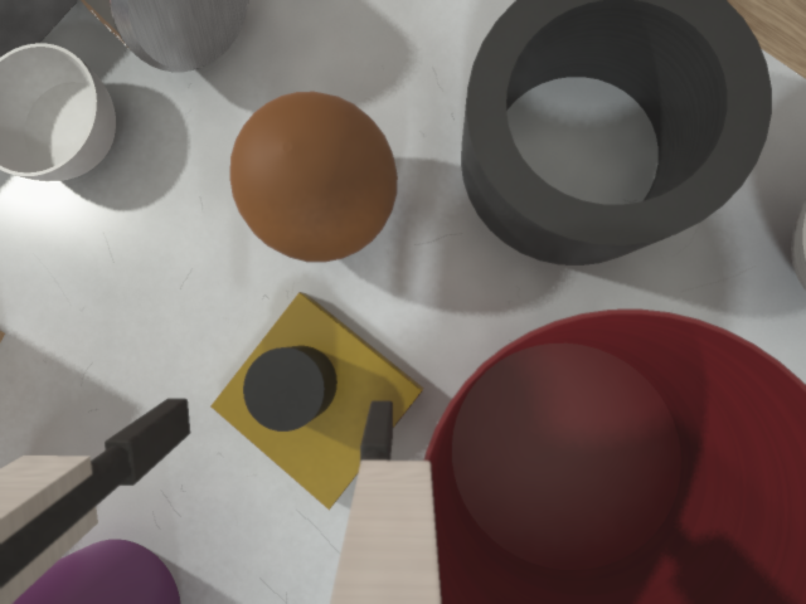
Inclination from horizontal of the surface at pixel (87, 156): 81 deg
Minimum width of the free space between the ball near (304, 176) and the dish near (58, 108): 8.1 cm
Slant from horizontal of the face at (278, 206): 36 deg
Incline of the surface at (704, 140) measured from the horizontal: 90 deg
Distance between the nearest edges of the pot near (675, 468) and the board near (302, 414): 1.6 cm
